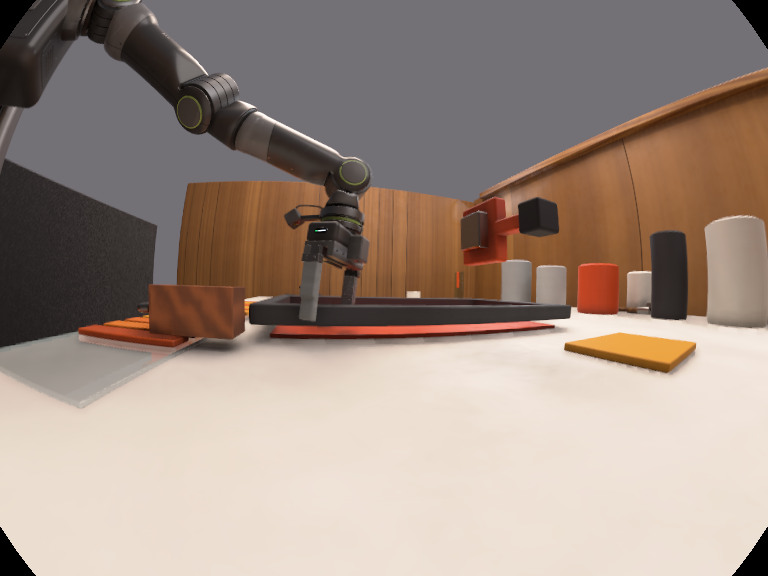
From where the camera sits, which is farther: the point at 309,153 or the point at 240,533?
the point at 309,153

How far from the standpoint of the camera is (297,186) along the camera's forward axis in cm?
228.9

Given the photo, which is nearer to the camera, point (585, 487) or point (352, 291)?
point (585, 487)

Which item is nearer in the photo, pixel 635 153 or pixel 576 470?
pixel 576 470

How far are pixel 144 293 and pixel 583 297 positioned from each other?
3.155 metres

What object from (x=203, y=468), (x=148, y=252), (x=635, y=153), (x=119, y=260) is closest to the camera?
(x=203, y=468)

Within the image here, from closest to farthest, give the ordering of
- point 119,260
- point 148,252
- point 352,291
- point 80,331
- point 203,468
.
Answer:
point 203,468, point 80,331, point 352,291, point 119,260, point 148,252

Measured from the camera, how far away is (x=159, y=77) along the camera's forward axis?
22.9cm

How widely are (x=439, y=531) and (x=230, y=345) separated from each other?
32.4 centimetres

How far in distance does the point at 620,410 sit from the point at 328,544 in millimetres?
189

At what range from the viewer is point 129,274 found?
62.30 inches

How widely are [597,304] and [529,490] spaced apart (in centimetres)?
107.0

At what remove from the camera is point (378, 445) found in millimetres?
120

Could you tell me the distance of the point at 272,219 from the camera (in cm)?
223.9

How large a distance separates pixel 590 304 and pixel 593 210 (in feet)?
3.107

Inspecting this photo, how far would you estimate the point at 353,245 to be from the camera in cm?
37.7

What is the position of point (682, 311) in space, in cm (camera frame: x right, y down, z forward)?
(98.1, 7.7, 50.2)

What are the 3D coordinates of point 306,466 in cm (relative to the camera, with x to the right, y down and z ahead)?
(-3.4, 7.7, 9.7)

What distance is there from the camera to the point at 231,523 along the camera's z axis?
0.055 metres

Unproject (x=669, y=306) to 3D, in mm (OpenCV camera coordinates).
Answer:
(936, 61, 537)

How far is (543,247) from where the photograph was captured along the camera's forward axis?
1.845 metres

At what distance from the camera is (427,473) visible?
0.096 metres

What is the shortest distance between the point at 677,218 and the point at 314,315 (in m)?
1.704
